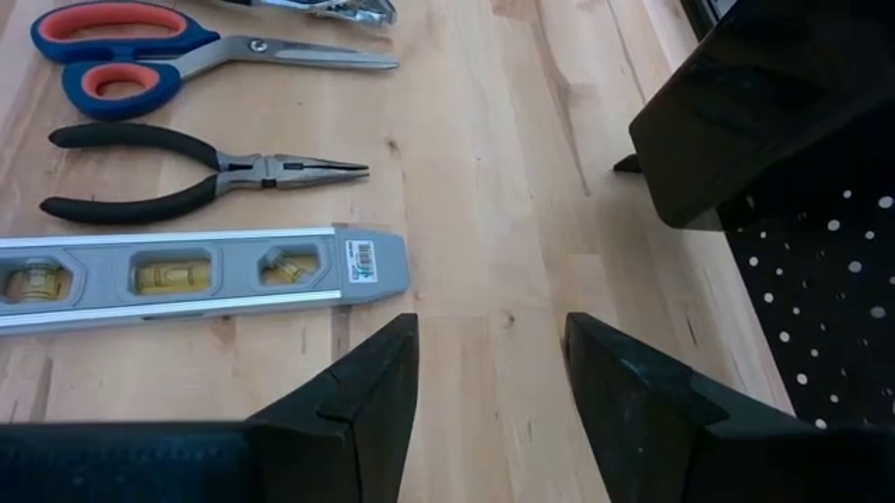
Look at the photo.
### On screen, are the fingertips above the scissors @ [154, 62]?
no

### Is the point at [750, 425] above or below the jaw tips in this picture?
below

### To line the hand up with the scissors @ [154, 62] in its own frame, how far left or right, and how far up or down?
left: 18.1 cm, up: 6.8 cm

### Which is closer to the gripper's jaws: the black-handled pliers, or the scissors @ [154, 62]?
black-handled pliers

